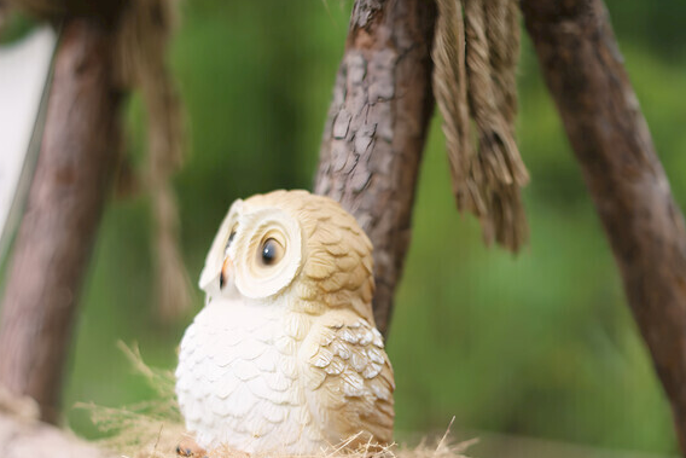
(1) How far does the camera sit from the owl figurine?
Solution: 583 millimetres
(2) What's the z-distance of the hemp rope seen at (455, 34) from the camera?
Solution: 642 millimetres
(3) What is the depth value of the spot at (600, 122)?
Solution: 755 millimetres
